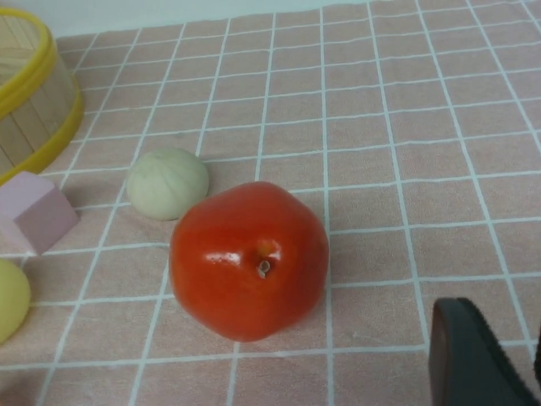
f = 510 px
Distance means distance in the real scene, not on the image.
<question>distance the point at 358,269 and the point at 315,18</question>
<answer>32 centimeters</answer>
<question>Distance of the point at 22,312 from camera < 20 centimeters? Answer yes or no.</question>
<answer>no</answer>
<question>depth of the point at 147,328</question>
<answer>29 centimeters</answer>
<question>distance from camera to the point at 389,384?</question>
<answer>24 centimeters</answer>
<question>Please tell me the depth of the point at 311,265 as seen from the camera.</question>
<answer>24 centimeters</answer>
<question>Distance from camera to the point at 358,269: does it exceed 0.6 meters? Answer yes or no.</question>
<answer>no</answer>
